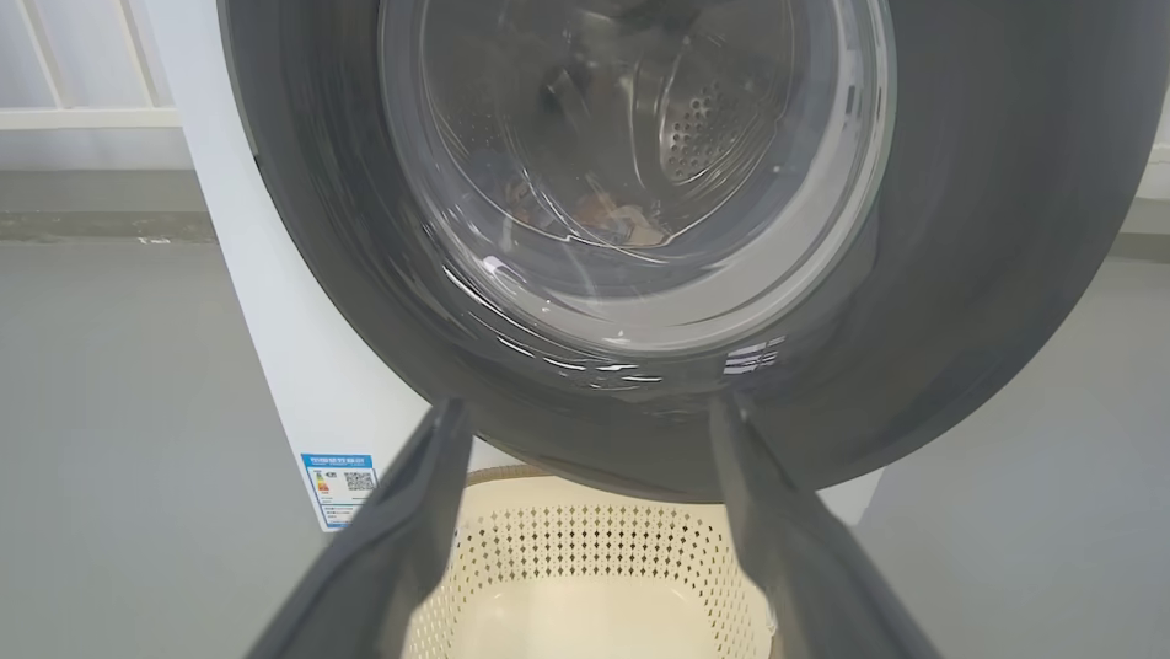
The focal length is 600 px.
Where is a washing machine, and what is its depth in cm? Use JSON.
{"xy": [660, 140], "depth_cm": 43.8}
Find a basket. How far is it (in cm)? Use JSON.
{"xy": [594, 654], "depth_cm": 52.7}
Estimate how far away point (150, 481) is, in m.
0.67
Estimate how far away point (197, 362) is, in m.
0.82
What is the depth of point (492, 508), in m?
0.54
